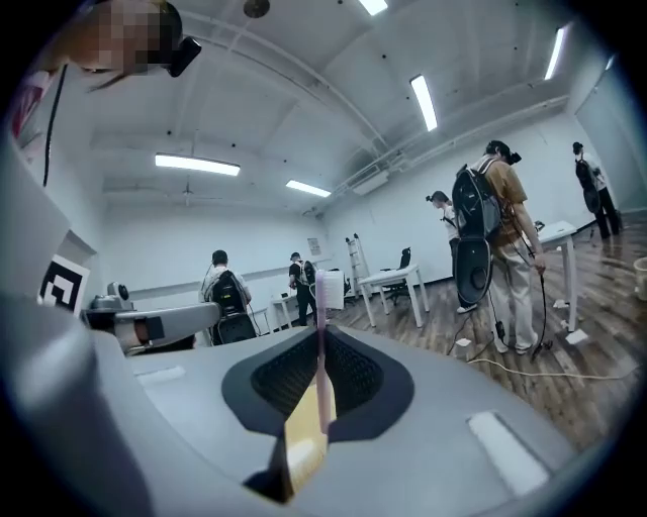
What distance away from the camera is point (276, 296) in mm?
3402

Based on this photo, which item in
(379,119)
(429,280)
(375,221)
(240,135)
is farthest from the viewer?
(375,221)

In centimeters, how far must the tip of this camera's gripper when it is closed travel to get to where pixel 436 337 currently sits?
188.7

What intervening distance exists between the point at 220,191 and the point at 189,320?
3628 millimetres

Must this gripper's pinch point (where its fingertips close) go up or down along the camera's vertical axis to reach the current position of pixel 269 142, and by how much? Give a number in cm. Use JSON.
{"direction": "up", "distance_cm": 198.3}

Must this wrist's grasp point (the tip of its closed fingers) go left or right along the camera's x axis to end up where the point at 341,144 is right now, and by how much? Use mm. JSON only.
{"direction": "right", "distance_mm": 352}

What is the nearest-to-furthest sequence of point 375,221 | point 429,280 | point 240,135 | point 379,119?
point 240,135 → point 379,119 → point 429,280 → point 375,221

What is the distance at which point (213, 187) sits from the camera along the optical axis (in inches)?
100.03

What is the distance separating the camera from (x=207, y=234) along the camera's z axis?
8.771ft

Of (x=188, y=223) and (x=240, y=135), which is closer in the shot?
(x=240, y=135)

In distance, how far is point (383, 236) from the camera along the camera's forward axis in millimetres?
3753

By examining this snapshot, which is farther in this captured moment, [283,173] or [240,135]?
[283,173]

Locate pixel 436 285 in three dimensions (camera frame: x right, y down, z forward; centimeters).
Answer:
(248.5, 67.5, 292.1)

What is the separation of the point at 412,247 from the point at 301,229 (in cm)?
303.1

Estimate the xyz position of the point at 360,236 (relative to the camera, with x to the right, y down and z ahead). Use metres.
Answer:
(1.015, -0.512, 4.207)

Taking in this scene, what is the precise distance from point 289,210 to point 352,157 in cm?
224.6

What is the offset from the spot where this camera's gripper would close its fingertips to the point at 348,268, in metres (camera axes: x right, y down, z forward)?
(0.729, 0.343, 4.436)

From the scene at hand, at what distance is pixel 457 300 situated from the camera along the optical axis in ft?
6.074

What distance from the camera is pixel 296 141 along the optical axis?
237.6 centimetres

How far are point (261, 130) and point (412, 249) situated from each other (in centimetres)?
384.6

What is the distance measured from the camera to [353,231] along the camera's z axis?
4343mm

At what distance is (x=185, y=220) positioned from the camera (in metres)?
2.395

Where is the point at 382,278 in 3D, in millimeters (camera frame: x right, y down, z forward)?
(812, 324, 2037)

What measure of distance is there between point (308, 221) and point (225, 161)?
291.5 centimetres

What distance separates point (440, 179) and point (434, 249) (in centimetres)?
157.9

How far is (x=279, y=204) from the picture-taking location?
12.294 feet
